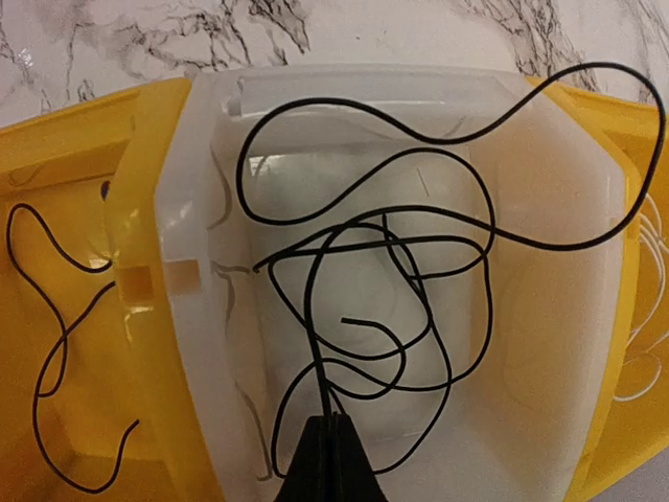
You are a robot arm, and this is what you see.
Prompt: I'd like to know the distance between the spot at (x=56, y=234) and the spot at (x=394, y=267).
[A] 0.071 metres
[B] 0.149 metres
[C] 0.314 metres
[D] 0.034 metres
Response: B

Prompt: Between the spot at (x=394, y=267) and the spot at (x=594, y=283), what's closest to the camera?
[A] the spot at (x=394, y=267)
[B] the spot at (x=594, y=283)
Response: B

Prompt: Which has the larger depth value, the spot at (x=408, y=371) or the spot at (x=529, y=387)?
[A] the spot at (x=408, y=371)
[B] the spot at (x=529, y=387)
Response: A

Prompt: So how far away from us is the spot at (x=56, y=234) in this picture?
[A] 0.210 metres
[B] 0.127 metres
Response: B

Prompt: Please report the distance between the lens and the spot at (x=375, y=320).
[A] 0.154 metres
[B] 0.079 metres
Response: A

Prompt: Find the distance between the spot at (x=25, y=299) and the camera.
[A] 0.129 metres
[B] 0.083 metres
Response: A

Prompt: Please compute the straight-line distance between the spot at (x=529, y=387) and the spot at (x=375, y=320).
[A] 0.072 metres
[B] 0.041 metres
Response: A

